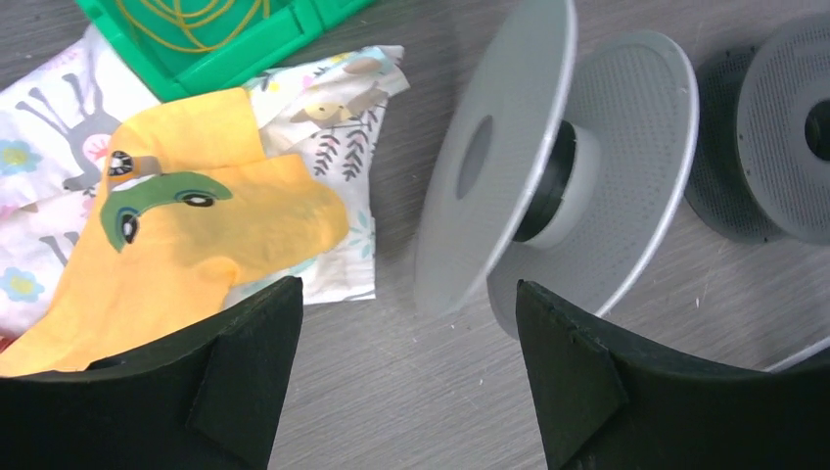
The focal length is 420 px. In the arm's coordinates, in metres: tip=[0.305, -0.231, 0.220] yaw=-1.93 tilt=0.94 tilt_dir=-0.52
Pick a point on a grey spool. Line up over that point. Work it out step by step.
Grey spool: pixel (718, 196)
Where the gripper would land: (358, 270)
Gap right in the image ≈ 0.353 m
Gap up in the image ≈ 0.072 m
Image right, in the arm's axes = (cos(yaw), sin(yaw)) = (cos(-1.93), sin(-1.93)) = (-0.352, -0.936)
Image up, in the arm's axes = (-sin(yaw), cos(yaw)) = (0.936, -0.352)
Move = gap right × image right + gap up × image up = 0.353 × (-0.352, -0.936) + 0.072 × (0.936, -0.352) = (-0.057, -0.356) m
New position = tip + move = (0.305, -0.231) + (-0.057, -0.356) = (0.248, -0.587) m
Length of the move = √((-0.057)² + (-0.356)²) = 0.361 m
Lined up already (within 0.02 m)? 0.361 ≥ 0.02, so no
